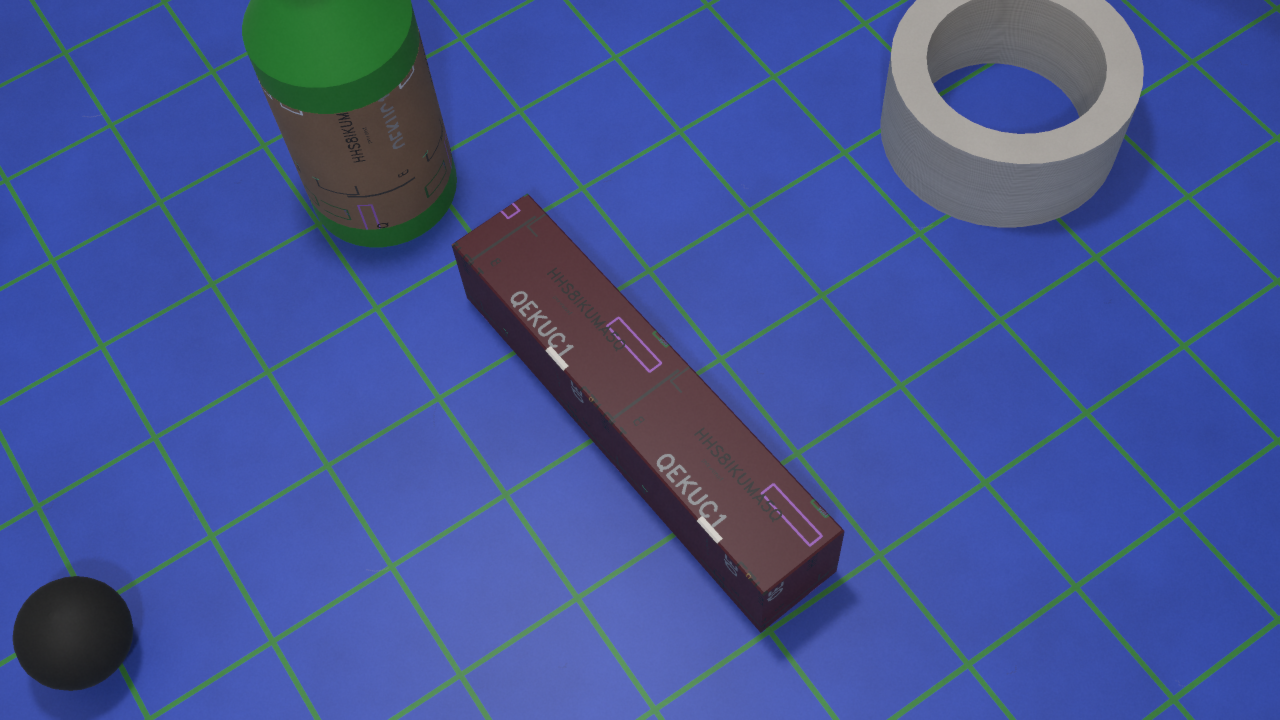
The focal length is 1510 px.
the camera and the spot at pixel (1153, 100) more than 1100 mm apart?
A: No
B: Yes
Answer:
A
Please compute the straight-line distance between the box at (649, 413) and the ball at (72, 633).
A: 120 mm
B: 227 mm
C: 432 mm
Answer:
B
What's the camera's distance to the spot at pixel (720, 449)?
A: 208 mm
B: 569 mm
C: 125 mm
D: 344 mm
Answer:
B
Measure the straight-line distance from the spot at pixel (1153, 100) to the spot at pixel (1246, 391).
A: 295 mm
B: 579 mm
C: 150 mm
Answer:
C
Now find how far the spot at pixel (545, 383) is from the spot at pixel (621, 670).
A: 194 mm
B: 81 mm
C: 125 mm
D: 53 mm
Answer:
C
how far apart the spot at pixel (366, 158) and the spot at pixel (720, 449)
A: 58 mm
B: 189 mm
C: 86 mm
D: 127 mm
Answer:
B
I want to know how far the box at (649, 413) is from the camera.
A: 577 mm
B: 2479 mm
C: 1525 mm
D: 938 mm
Answer:
A
How far does the camera sit from the ball at (72, 633)?
A: 551 mm
B: 1655 mm
C: 318 mm
D: 955 mm
Answer:
A
